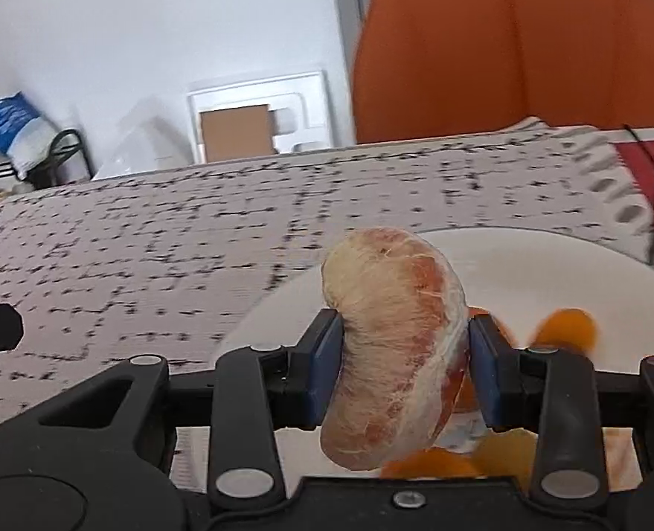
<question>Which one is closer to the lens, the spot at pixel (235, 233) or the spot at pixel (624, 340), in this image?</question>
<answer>The spot at pixel (624, 340).</answer>
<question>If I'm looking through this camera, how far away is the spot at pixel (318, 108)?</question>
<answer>Approximately 170.0 cm.</answer>
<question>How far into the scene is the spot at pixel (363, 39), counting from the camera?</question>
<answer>Approximately 65.0 cm.</answer>
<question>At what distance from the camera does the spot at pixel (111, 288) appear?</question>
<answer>Approximately 36.4 cm.</answer>
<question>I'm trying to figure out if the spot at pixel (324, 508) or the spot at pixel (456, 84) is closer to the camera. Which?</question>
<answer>The spot at pixel (324, 508).</answer>
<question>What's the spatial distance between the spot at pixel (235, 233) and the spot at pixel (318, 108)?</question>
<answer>Approximately 138.3 cm.</answer>
